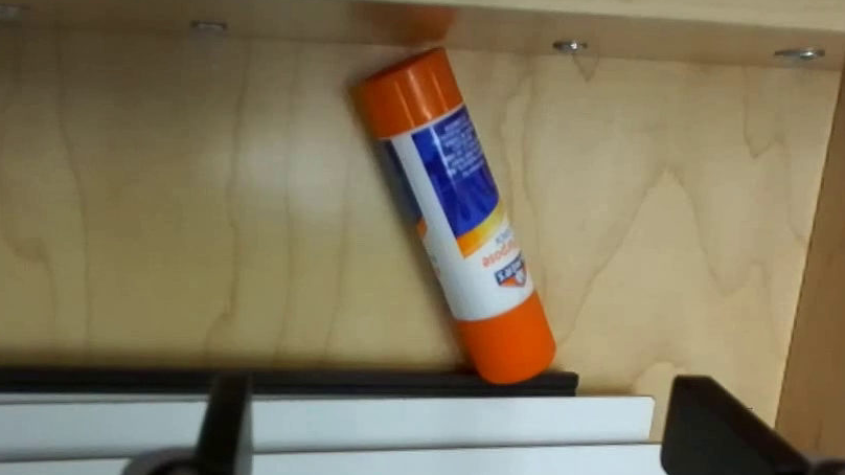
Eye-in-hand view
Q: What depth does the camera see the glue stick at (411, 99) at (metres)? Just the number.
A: 0.216
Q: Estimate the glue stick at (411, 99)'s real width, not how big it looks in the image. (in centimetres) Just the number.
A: 2.7
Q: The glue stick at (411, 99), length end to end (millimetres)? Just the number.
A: 104
